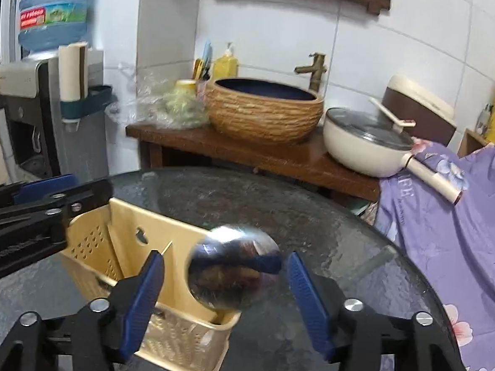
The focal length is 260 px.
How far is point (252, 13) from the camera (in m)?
0.885
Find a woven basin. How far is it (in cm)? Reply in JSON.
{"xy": [256, 110], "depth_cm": 65.5}
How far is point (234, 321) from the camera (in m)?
0.130
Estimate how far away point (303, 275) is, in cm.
9.7
